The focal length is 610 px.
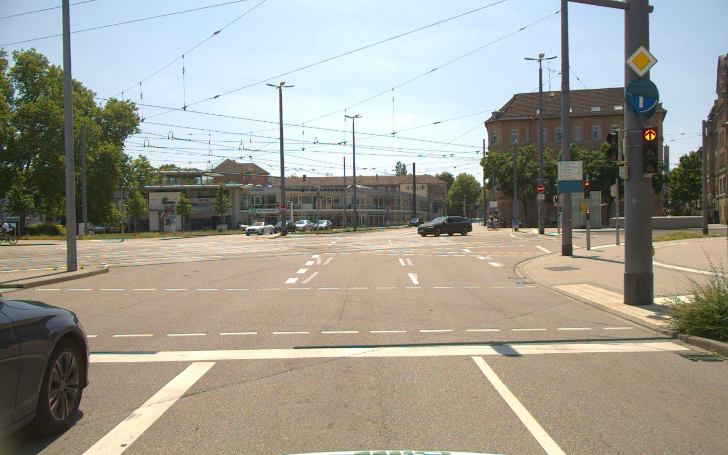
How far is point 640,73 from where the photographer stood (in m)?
11.3

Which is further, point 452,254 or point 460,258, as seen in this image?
point 452,254

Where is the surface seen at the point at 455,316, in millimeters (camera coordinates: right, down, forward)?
(1422, 1461, 10162)

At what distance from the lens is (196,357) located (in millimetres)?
6951

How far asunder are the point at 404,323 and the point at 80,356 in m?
5.48

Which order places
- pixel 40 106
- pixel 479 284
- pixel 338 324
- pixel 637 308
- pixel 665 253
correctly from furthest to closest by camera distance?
pixel 40 106 → pixel 665 253 → pixel 479 284 → pixel 637 308 → pixel 338 324

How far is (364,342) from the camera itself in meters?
7.86

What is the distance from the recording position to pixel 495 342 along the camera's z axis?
798 centimetres

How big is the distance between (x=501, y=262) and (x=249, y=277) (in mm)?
9744

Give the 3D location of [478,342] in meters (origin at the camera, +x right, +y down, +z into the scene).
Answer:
(1.41, 1.46, 7.94)

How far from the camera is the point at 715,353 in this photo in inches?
289

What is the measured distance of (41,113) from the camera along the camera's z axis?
63.9 m

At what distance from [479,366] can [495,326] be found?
263 centimetres

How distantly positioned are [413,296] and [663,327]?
516 centimetres

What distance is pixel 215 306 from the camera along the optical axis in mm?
11275

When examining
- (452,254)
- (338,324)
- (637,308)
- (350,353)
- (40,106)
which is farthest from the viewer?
(40,106)

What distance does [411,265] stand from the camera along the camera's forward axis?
2141cm

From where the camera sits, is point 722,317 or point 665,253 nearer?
point 722,317

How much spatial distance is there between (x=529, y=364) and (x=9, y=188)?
6965 cm

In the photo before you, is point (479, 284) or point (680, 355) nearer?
point (680, 355)

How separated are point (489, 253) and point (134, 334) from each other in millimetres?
20790

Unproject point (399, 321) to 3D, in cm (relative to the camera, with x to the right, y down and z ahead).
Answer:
(47, 145, 959)

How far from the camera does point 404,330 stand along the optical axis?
8.75 m
